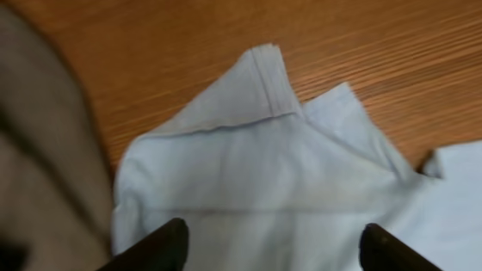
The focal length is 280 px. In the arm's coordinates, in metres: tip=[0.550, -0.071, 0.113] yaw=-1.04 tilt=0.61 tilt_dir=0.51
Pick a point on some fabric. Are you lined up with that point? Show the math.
Fabric: at (278, 172)
Where the gripper would land if lowered vertically: (273, 202)
Error right in the picture ≈ 0.004 m
Error up in the picture ≈ 0.023 m
Picture right, in the arm's axes = (cos(yaw), sin(yaw)) = (cos(-1.04), sin(-1.04)) = (0.506, -0.862)
Picture up, in the arm's axes = (-sin(yaw), cos(yaw)) = (0.862, 0.506)
Move = error right × picture right + error up × picture up = 0.004 × (0.506, -0.862) + 0.023 × (0.862, 0.506) = (0.022, 0.008) m
Target = tip + move = (0.550, -0.071) + (0.022, 0.008) = (0.572, -0.063) m
Distance to move = √(0.022² + 0.008²) = 0.023 m
Lined up (within 0.02 m)? 0.023 ≥ 0.02, so no
